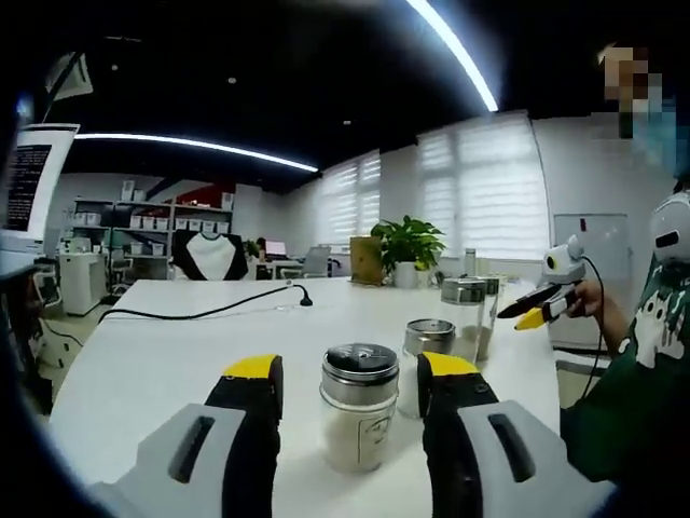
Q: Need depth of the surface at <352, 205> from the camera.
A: 3.84 meters
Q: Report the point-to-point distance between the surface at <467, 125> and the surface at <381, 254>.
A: 2.41 meters
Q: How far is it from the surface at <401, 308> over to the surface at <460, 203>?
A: 2.25 meters
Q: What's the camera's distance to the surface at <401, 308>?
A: 0.65 meters
